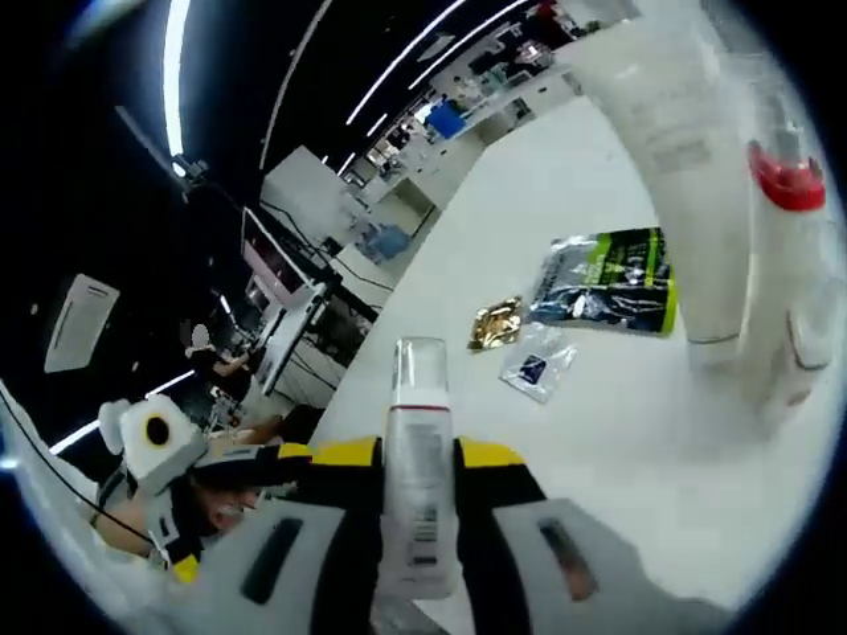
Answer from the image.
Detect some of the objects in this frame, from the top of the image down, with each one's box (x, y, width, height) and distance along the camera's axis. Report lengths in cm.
- computer monitor: [242, 208, 68, 99], 62.2 cm
- black and green packet: [525, 228, 151, 107], 19.4 cm
- gold foil packet: [467, 296, 54, 56], 29.5 cm
- small clear plastic bag: [500, 323, 76, 80], 22.3 cm

